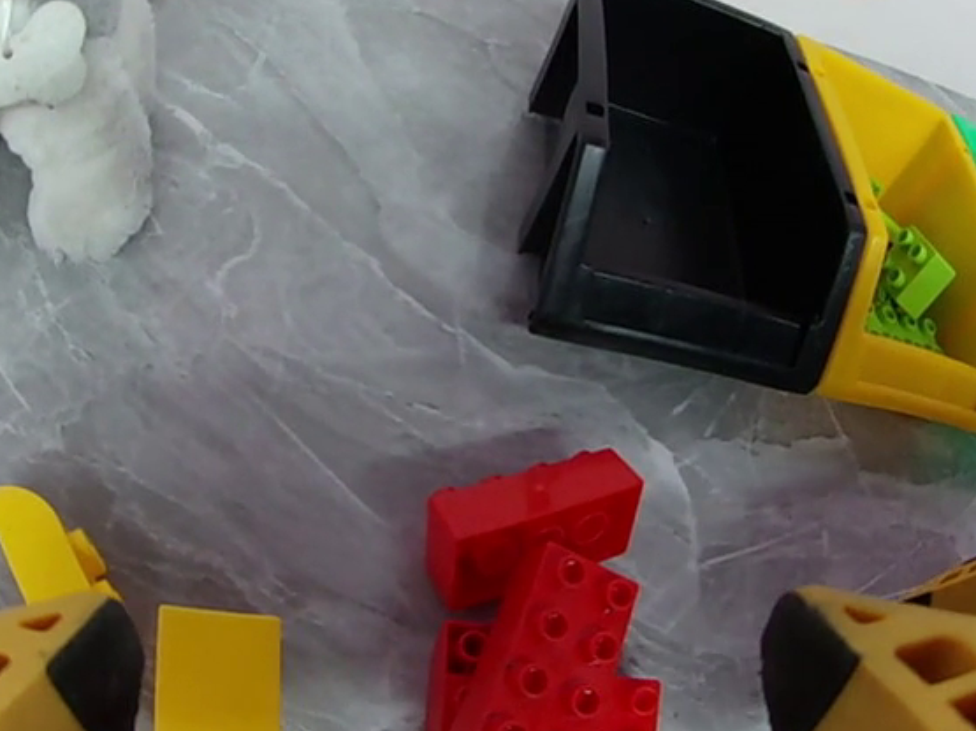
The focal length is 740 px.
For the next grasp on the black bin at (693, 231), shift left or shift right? Right.
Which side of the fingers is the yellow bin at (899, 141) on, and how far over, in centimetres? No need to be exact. Right 25 centimetres.
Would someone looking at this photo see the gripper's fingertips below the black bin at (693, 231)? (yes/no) Yes.
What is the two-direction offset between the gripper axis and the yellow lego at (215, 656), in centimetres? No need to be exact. Left 6 centimetres, down 7 centimetres.
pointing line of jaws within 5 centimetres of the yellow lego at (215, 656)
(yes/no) No.
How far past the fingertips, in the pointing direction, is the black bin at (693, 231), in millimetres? 248 millimetres.
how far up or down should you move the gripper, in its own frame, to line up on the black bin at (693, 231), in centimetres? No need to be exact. Down 5 centimetres.
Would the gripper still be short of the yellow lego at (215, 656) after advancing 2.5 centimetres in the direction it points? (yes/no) Yes.
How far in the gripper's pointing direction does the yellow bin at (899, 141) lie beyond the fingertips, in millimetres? 296 millimetres.
